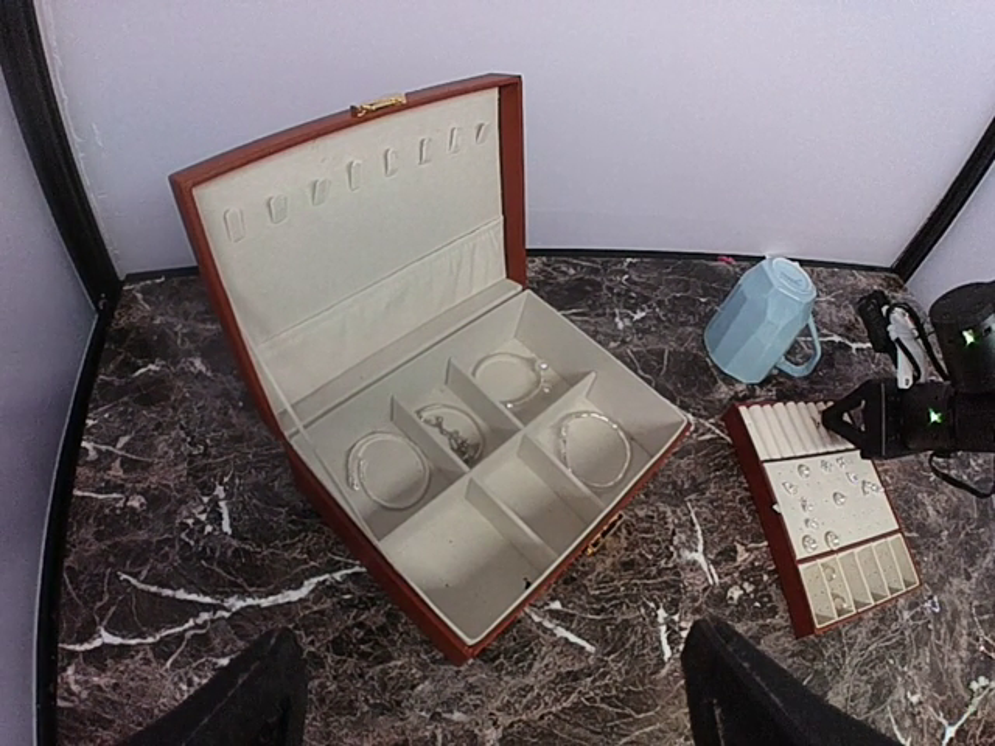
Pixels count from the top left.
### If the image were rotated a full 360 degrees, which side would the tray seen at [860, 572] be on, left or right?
Right.

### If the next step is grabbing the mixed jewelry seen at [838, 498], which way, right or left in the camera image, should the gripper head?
Right.

